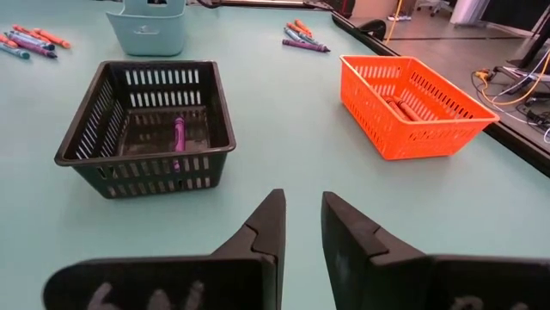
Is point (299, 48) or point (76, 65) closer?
point (76, 65)

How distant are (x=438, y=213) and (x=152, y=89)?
30.5 cm

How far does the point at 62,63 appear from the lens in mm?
374

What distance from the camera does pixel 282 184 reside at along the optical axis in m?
0.250

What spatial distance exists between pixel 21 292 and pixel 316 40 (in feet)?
1.779

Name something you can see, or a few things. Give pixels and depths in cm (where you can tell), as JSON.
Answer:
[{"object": "orange mesh plastic bin", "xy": [414, 104]}, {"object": "black slotted plastic bin", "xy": [142, 129], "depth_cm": 28.4}, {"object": "pale teal plastic bin", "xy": [146, 26], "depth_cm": 38.6}]

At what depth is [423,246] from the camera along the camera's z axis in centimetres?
21.6

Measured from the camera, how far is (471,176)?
288 millimetres

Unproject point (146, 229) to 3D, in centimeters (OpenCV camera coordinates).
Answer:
(-9.5, 5.1, 20.2)

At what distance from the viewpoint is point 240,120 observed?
1.040 ft

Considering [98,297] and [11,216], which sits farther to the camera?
[11,216]

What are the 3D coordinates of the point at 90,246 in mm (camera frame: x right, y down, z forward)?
(-126, 59, 187)

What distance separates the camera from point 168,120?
0.300 meters

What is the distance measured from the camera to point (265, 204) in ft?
0.298

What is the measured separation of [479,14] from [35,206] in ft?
15.396

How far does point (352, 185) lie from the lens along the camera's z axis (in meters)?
0.259

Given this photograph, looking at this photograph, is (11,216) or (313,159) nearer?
(11,216)

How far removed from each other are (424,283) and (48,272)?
0.215 m
